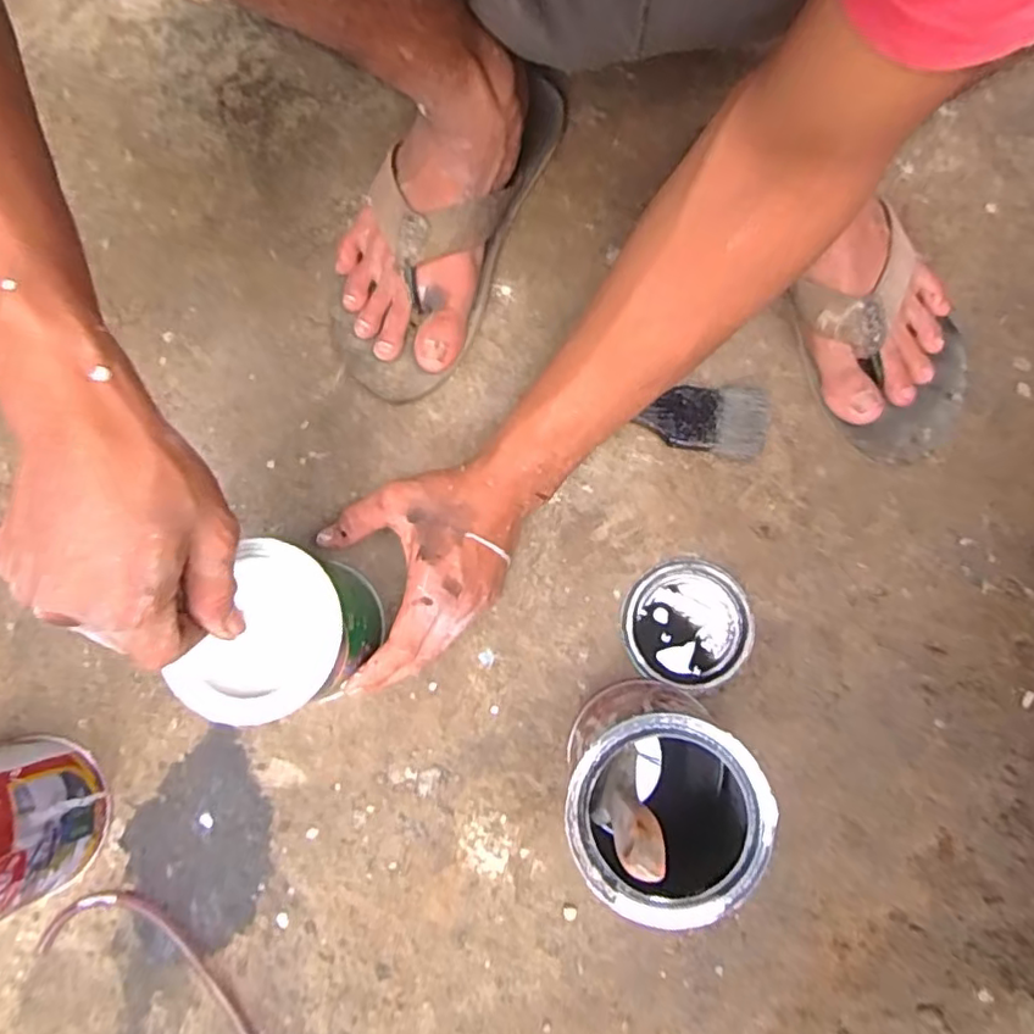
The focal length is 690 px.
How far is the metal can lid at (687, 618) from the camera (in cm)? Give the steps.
Opposite edges: (689, 558), (690, 692)
Real span ≈ 9.5 cm
Span in pixels = sqrt((690 - 689)^2 + (692 - 558)^2) = 134 px
Distance = focal length * real span / span in pixels = 690 * 9.5 / 134 = 48.9 cm
